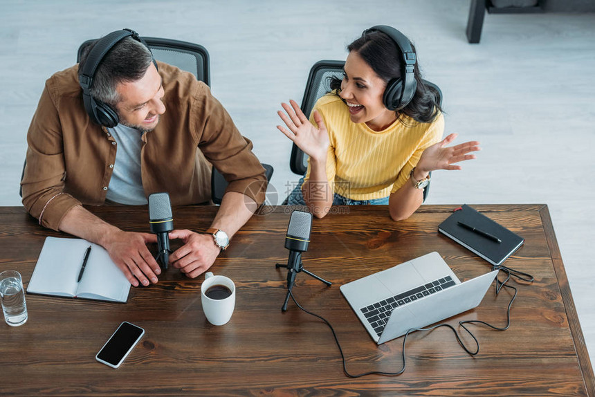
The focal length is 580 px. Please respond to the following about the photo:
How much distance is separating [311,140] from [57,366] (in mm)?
919

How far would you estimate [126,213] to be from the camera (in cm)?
168

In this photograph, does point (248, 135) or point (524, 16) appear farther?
point (524, 16)

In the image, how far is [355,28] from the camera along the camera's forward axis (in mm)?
3764

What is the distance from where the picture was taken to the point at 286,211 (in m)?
1.74

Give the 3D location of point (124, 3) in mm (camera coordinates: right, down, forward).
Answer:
(-1179, -1325, 3914)

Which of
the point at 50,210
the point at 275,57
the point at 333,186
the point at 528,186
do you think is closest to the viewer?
the point at 50,210

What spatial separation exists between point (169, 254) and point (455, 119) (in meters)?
2.13

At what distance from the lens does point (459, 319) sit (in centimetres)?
146

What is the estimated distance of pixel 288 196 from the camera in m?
2.17

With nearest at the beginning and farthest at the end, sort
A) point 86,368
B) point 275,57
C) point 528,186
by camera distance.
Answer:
1. point 86,368
2. point 528,186
3. point 275,57

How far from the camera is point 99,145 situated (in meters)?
1.73

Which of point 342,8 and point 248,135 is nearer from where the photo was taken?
point 248,135

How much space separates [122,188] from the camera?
1.95 meters

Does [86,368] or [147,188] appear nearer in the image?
[86,368]

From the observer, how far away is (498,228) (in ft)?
5.51

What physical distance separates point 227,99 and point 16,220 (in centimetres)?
179

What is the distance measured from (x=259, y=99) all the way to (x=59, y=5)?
170 cm

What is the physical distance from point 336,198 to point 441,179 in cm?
106

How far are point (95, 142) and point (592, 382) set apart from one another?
1.47m

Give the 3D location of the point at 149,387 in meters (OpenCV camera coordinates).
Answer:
(-0.33, 0.42, 1.29)

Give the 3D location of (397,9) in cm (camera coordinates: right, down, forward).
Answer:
(68, -130, 394)

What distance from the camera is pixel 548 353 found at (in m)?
1.38
